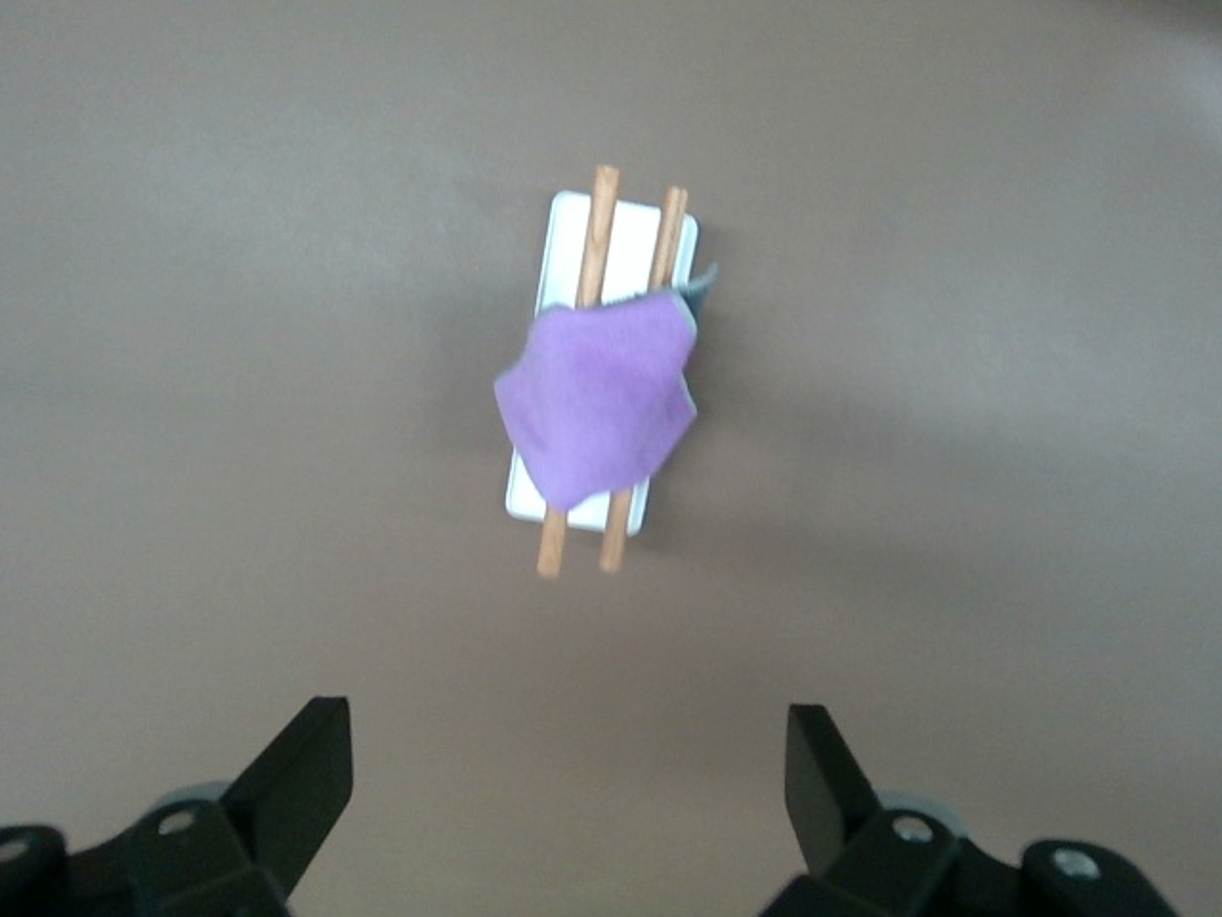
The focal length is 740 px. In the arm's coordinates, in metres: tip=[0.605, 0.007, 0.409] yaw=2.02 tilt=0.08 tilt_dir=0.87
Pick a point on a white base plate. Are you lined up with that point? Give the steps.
White base plate: pixel (634, 230)
Where the gripper would land: (583, 493)
Error right in the picture ≈ 0.040 m
Error up in the picture ≈ 0.168 m
Picture right, in the arm's axes = (cos(yaw), sin(yaw)) = (cos(2.02), sin(2.02)) = (-0.434, 0.901)
Picture up, in the arm's axes = (-sin(yaw), cos(yaw)) = (-0.901, -0.434)
Move = error right · picture right + error up · picture up = 0.040 · (-0.434, 0.901) + 0.168 · (-0.901, -0.434) = (-0.169, -0.037) m
New position = tip + move = (0.605, 0.007) + (-0.169, -0.037) = (0.436, -0.030) m
Distance to move = √((-0.169)² + (-0.037)²) = 0.173 m
Lined up (within 0.02 m)? 0.173 ≥ 0.02, so no
